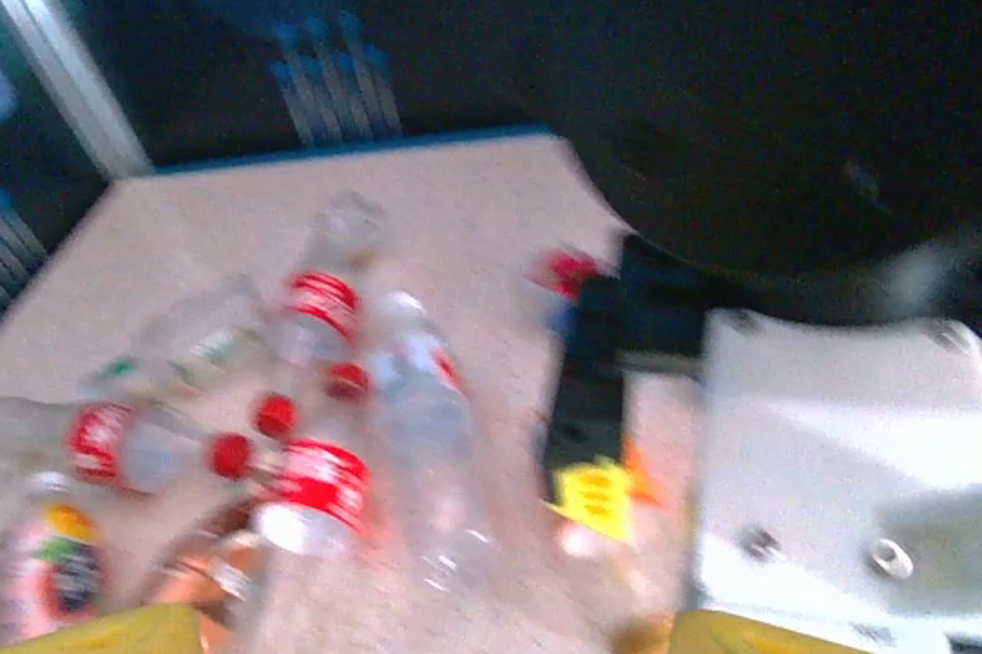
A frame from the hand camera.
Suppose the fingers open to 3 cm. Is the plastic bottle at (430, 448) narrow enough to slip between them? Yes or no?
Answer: no
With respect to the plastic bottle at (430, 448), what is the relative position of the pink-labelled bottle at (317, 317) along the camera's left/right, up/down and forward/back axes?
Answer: left by 8.1 cm, up by 8.6 cm and forward by 11.1 cm
